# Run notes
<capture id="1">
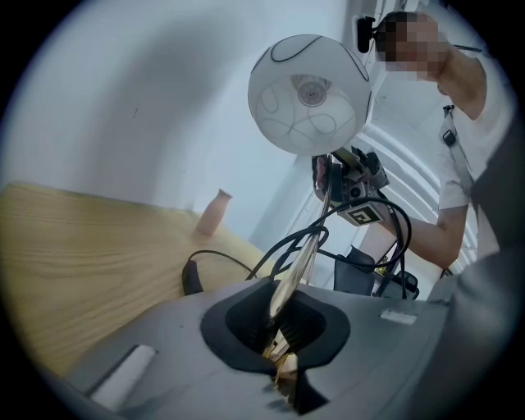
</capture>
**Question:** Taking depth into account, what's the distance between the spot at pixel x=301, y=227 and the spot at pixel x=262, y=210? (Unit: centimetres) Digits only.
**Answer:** 42.8

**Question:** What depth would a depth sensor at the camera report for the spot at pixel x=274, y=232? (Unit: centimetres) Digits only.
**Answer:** 128.3

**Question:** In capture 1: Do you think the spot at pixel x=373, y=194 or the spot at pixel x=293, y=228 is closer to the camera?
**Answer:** spot at pixel x=373, y=194

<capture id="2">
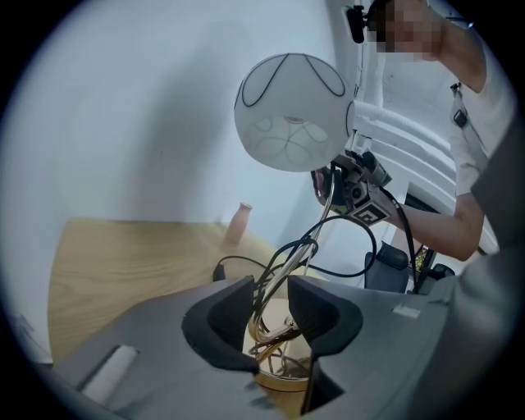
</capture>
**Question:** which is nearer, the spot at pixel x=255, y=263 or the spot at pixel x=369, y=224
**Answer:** spot at pixel x=369, y=224

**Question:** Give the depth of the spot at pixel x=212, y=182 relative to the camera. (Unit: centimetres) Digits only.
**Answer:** 39.4

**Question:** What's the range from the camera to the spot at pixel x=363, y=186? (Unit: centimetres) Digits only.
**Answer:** 17.5

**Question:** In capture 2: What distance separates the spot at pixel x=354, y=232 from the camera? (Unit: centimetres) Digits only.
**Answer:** 109.8

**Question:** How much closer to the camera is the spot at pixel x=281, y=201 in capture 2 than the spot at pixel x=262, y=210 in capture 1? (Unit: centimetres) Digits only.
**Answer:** 25.4

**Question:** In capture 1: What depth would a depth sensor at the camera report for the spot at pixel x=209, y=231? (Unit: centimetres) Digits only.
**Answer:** 33.7

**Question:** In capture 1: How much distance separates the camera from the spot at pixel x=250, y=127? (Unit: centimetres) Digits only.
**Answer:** 44.1

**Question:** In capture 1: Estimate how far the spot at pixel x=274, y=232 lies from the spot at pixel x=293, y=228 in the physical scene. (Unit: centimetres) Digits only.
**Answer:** 21.8

